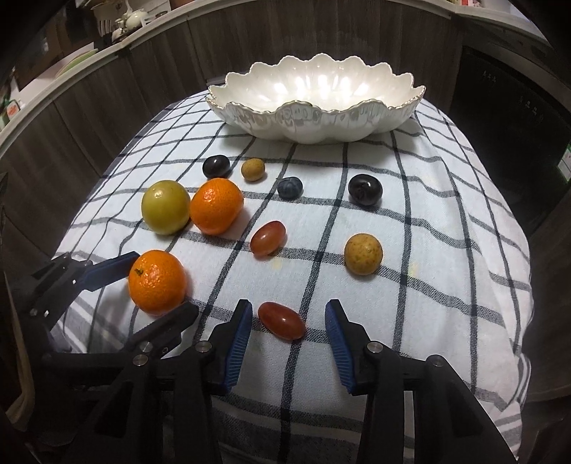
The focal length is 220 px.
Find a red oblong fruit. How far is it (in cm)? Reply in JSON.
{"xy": [282, 321], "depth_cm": 11.8}
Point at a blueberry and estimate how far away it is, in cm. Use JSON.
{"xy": [290, 187], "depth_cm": 18.0}
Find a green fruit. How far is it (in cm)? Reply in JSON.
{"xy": [165, 203], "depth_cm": 15.6}
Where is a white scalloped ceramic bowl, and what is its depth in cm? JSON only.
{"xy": [320, 99], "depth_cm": 29.4}
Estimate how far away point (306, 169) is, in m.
0.207
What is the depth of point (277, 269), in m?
0.151
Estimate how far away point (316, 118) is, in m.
0.162
